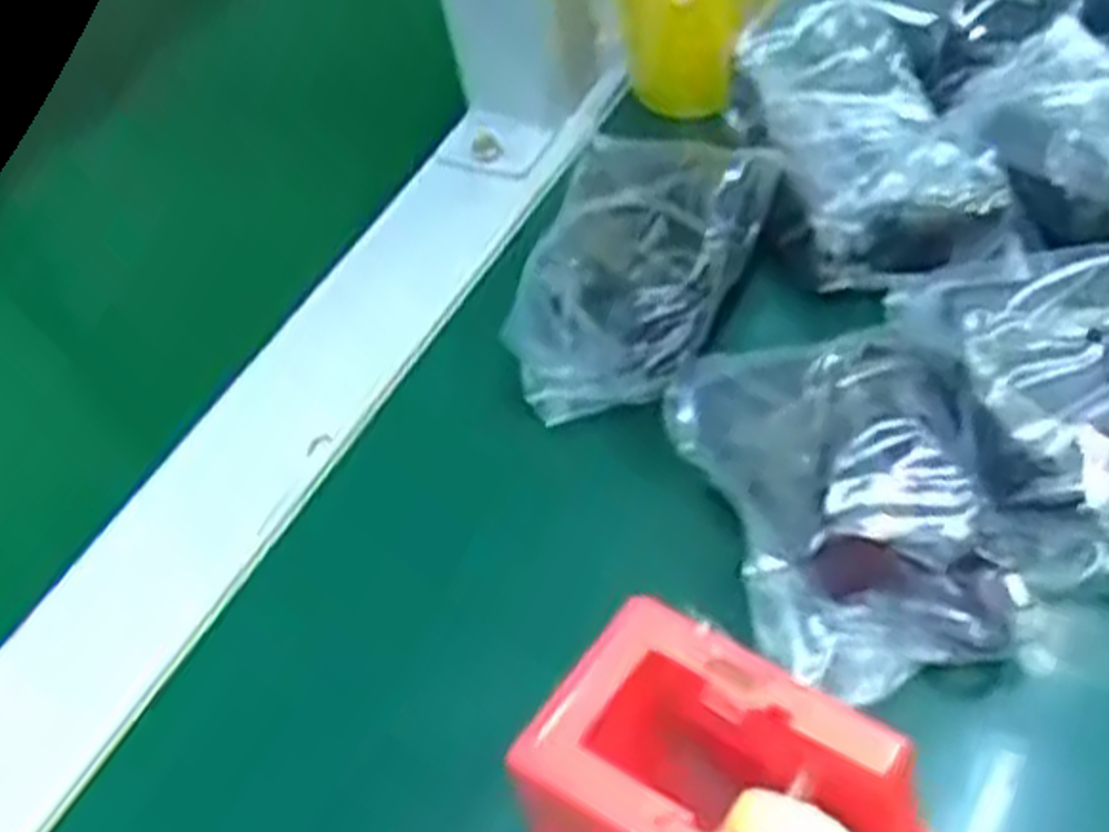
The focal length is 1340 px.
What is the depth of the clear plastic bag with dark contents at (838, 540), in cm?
37.2
